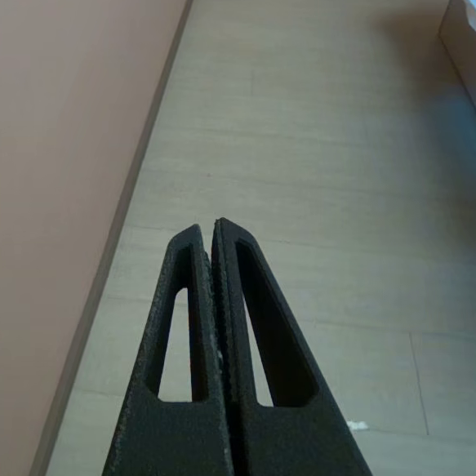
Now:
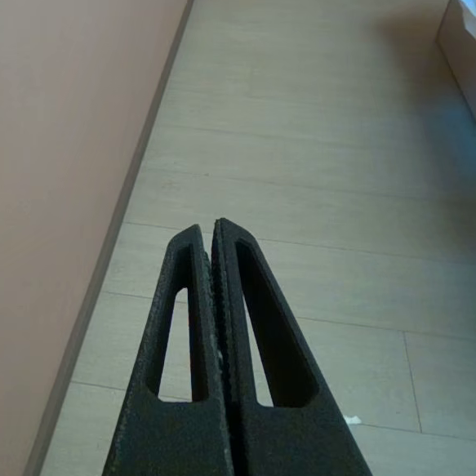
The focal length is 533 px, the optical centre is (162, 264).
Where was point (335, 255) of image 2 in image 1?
[340, 256]
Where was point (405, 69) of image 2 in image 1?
[408, 66]
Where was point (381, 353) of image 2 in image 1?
[387, 356]
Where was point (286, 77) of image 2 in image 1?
[288, 76]
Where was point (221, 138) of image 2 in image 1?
[223, 138]
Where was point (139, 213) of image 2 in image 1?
[140, 215]
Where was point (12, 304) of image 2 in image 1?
[12, 313]
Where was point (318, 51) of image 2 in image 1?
[319, 49]
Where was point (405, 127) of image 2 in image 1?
[409, 125]
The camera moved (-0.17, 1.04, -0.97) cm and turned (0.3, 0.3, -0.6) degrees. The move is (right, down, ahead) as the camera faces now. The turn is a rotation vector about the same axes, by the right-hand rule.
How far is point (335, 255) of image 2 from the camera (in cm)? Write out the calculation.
Same point in image 1: (340, 256)
Lens distortion: small
Corrected for the turn = (340, 256) rotated by (-0.3, -0.3, 0.6) degrees = (337, 261)
Parallax in y = 261 - 255 = 6 px, too small to triangulate
Estimated depth ≈ 105.7 cm
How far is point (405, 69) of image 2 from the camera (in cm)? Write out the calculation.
Same point in image 1: (408, 66)
Lens distortion: small
Corrected for the turn = (408, 66) rotated by (-0.3, -0.3, 0.6) degrees = (406, 72)
Parallax in y = 72 - 69 = 3 px, too small to triangulate
Estimated depth ≈ 158.2 cm
